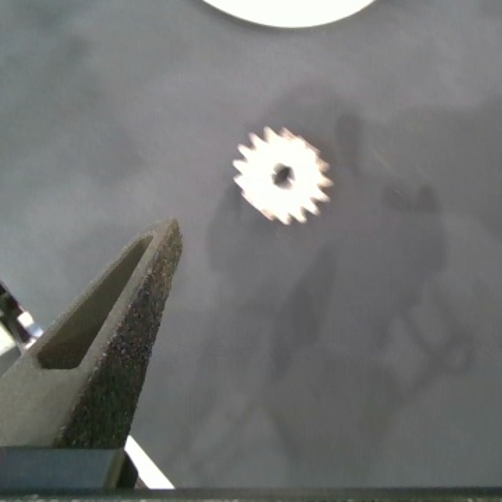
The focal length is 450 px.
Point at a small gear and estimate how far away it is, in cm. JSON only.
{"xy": [280, 179], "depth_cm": 23.2}
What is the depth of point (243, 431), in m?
0.29
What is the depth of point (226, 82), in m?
0.24
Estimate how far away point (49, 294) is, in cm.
27.2
